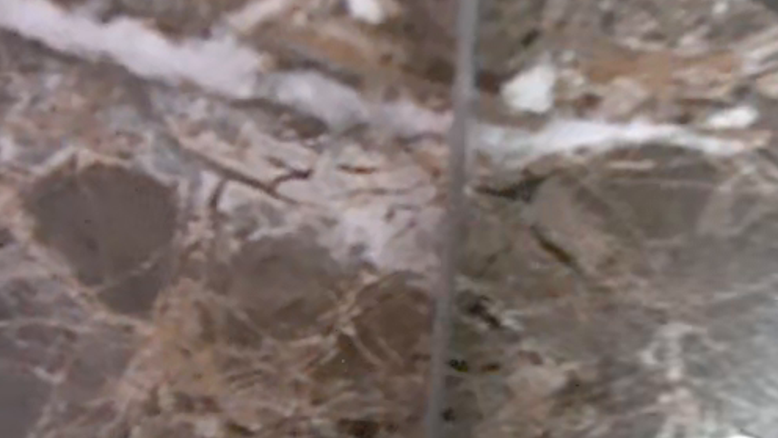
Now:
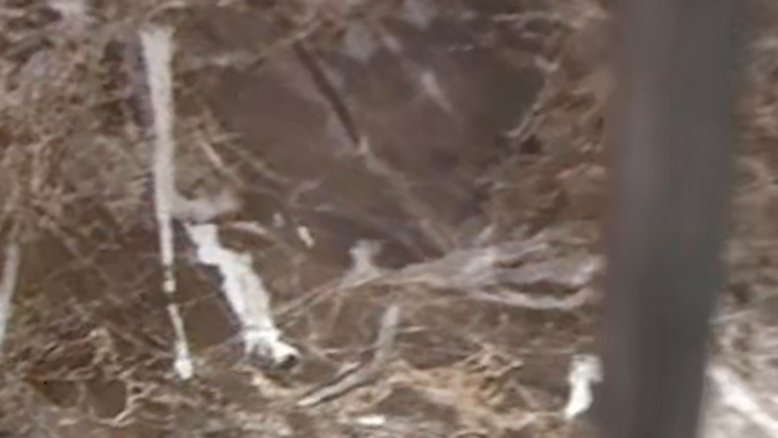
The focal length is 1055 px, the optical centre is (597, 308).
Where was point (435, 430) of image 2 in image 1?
out of view
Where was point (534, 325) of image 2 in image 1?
out of view
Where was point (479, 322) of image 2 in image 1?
out of view
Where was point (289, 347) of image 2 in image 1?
out of view
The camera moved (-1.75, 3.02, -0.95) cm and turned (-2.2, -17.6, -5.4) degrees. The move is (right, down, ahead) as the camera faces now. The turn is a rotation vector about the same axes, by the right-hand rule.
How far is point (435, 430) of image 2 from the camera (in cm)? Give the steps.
Same point in image 1: out of view, so can't triangulate
Depth ≈ 17.3 cm
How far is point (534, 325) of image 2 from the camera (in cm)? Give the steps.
Same point in image 1: out of view, so can't triangulate
Depth ≈ 16.2 cm
